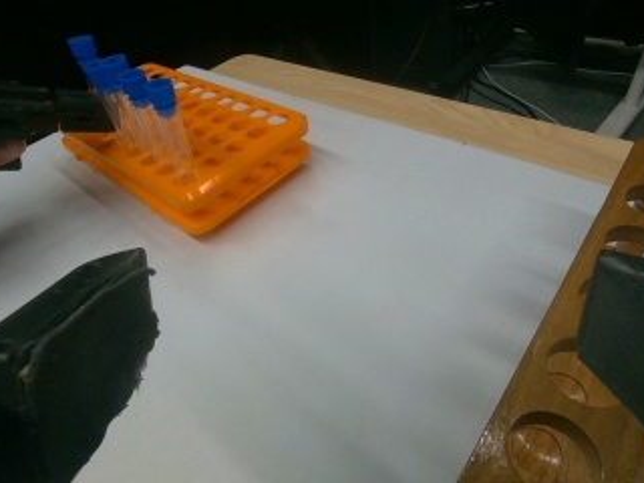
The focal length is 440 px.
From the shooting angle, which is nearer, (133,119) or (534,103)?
(133,119)

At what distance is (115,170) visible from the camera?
1.195 ft

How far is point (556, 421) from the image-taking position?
0.403 feet

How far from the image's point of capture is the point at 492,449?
4.65 inches

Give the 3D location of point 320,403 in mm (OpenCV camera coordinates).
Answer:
(-1, 82, 222)

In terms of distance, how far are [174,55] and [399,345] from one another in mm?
1245

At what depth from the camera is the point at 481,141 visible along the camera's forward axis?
0.40 metres

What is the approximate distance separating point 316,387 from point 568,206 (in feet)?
0.69

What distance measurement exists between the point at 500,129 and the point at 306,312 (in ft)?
0.89

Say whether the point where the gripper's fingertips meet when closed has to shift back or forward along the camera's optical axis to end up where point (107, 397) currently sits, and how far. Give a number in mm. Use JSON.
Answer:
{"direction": "back", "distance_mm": 42}

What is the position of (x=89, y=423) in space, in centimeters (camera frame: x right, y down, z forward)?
(-3.6, 2.8, 6.6)

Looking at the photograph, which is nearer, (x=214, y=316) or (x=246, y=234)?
(x=214, y=316)

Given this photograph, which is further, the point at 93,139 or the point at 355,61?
the point at 355,61

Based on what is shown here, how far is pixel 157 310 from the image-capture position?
28.1 cm

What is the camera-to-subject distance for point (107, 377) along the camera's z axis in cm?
7.1

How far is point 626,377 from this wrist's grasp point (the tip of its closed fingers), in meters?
0.06

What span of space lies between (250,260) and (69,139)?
0.806 feet

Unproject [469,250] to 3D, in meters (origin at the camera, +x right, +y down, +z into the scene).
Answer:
(0.095, 0.006, 0.282)

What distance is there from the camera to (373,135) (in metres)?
0.39

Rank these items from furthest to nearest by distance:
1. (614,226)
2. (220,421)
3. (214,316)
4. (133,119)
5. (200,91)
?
(200,91) → (133,119) → (214,316) → (220,421) → (614,226)

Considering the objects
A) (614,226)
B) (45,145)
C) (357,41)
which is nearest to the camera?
(614,226)

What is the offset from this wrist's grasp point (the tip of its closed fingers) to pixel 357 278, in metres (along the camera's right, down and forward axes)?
(0.014, 0.017, 0.166)

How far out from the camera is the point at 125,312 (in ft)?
0.25

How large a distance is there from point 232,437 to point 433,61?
155.3 centimetres

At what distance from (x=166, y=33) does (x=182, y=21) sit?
70 mm

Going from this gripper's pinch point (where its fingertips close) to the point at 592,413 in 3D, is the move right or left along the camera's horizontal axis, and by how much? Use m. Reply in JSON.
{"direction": "right", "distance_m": 0.067}

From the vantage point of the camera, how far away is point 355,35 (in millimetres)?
1468
